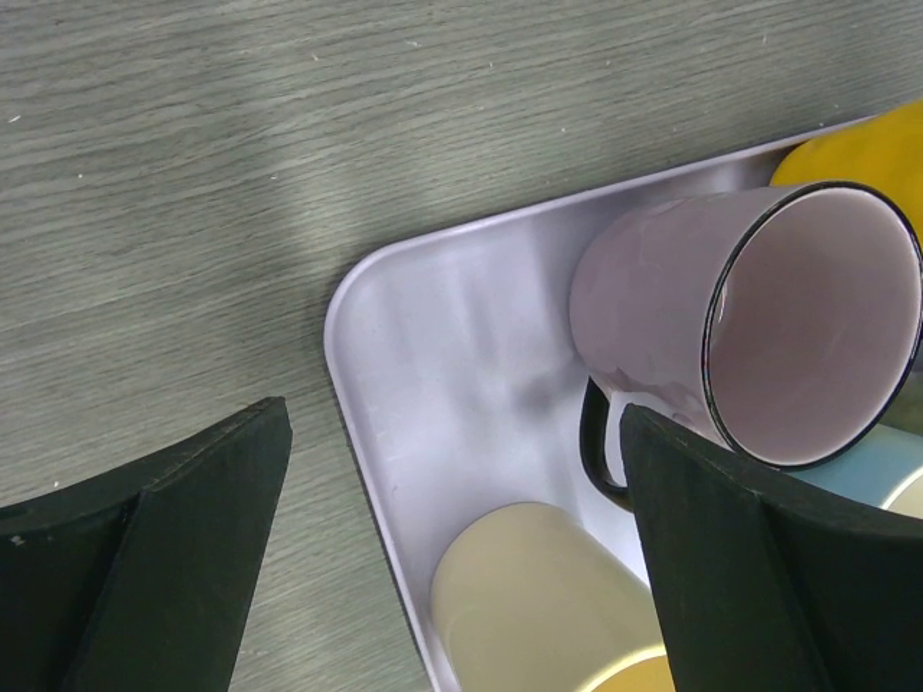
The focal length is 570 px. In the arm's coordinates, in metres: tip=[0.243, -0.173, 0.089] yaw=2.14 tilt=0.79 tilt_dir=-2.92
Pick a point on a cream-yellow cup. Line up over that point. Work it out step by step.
Cream-yellow cup: at (537, 611)
Where the gripper would land: (393, 365)
Error right in the image ≈ 0.034 m
Error up in the image ≈ -0.073 m
Image right, in the arm's axes = (cos(yaw), sin(yaw)) = (cos(2.14), sin(2.14)) = (-0.539, 0.842)
Image up, in the arm's axes = (-sin(yaw), cos(yaw)) = (-0.842, -0.539)
Move = error right × image right + error up × image up = 0.034 × (-0.539, 0.842) + (-0.073) × (-0.842, -0.539) = (0.043, 0.068) m
Goal = tip + move = (0.243, -0.173) + (0.043, 0.068) = (0.286, -0.105) m
Length of the move = √(0.043² + 0.068²) = 0.080 m
Lined up before the move (within 0.02 m)? 0.080 ≥ 0.02, so no
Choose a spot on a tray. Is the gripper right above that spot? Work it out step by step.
Tray: at (459, 375)
Where the gripper would land: (393, 365)
Error right in the image ≈ 0.027 m
Error up in the image ≈ -0.006 m
Image right, in the arm's axes = (cos(yaw), sin(yaw)) = (cos(2.14), sin(2.14)) = (-0.539, 0.842)
Image up, in the arm's axes = (-sin(yaw), cos(yaw)) = (-0.842, -0.539)
Move = error right × image right + error up × image up = 0.027 × (-0.539, 0.842) + (-0.006) × (-0.842, -0.539) = (-0.010, 0.026) m
Goal = tip + move = (0.243, -0.173) + (-0.010, 0.026) = (0.233, -0.147) m
Length of the move = √((-0.010)² + 0.026²) = 0.028 m
Lined up (within 0.02 m)? 0.028 ≥ 0.02, so no
